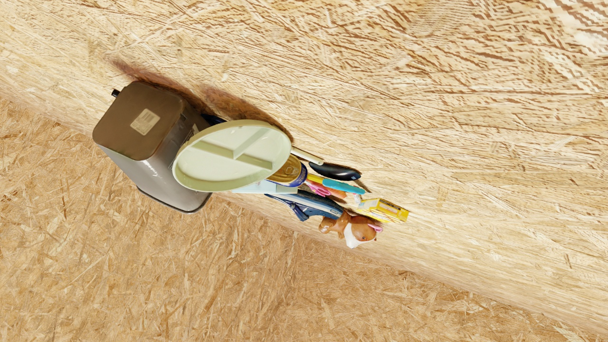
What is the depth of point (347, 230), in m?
1.36
